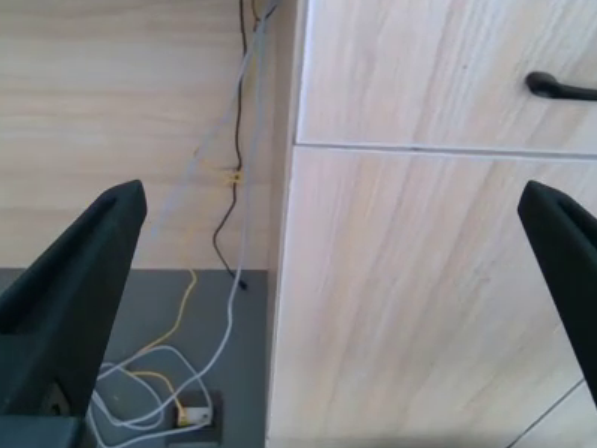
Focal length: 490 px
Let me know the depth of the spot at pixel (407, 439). 82.8 centimeters
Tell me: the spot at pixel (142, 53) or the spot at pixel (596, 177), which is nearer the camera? the spot at pixel (596, 177)
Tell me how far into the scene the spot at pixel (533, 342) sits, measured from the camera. 59.0 centimeters
